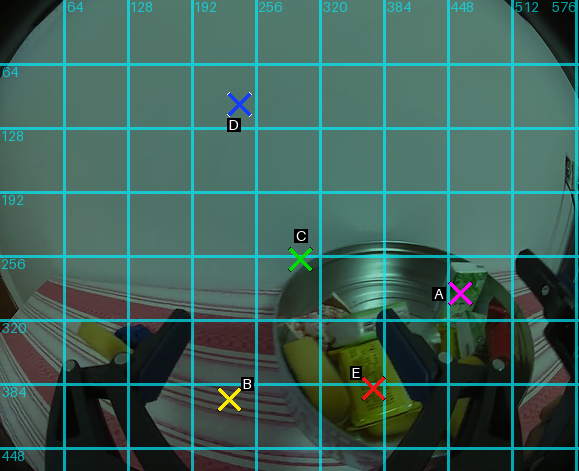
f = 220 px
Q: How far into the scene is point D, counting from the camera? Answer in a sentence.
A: The estimated depth of point D from the camera is 20.7 centimetres.
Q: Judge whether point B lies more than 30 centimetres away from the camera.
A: nope
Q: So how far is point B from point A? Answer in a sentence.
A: Between point B and point A, the distance is 24.3 centimetres.
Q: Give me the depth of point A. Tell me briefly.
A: The scene depth at point A is 17.0 centimetres.
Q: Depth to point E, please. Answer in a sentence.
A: The distance between the lens and point E is 11.4 centimetres.
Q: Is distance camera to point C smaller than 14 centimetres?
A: nope
